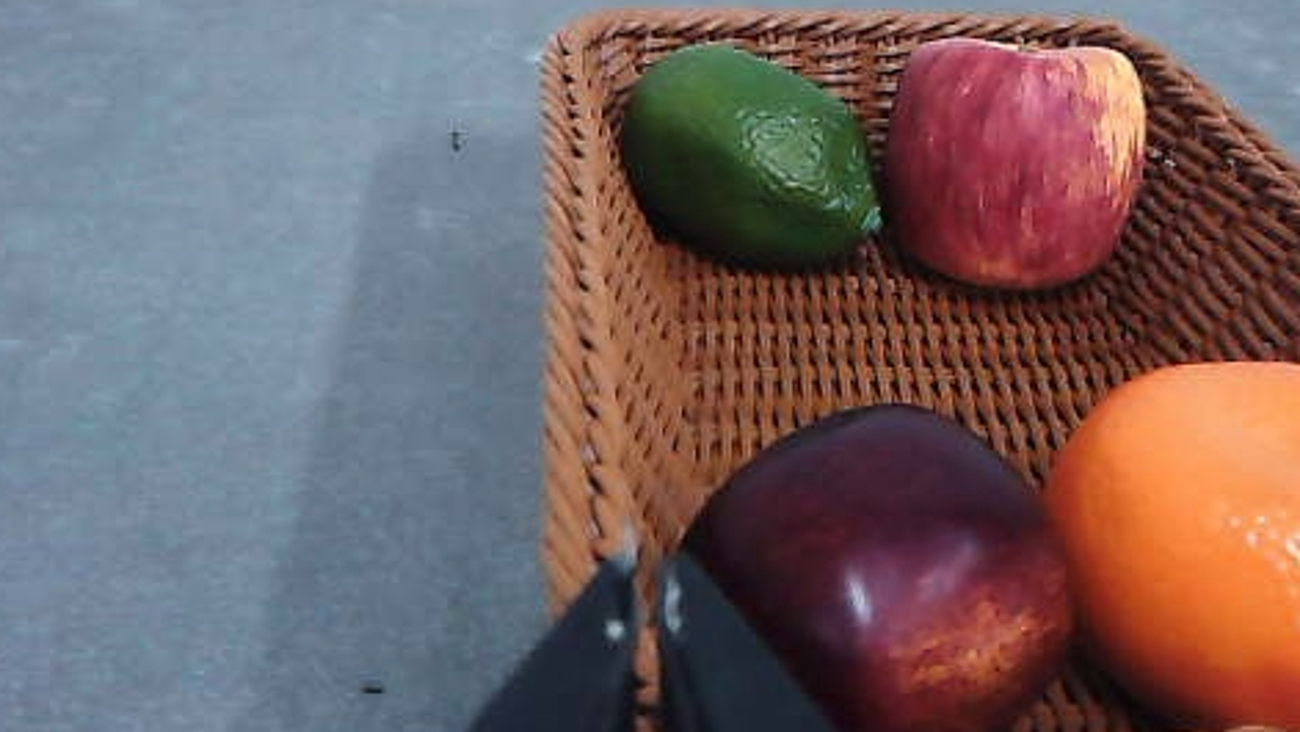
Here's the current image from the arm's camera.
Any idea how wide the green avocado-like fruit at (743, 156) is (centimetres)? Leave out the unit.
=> 5.8
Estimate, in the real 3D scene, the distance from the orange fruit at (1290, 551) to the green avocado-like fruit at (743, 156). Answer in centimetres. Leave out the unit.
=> 18.2
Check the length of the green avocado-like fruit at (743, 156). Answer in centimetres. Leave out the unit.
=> 8.1
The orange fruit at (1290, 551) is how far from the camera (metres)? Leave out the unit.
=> 0.206
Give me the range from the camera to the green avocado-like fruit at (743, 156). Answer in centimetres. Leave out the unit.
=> 34.9
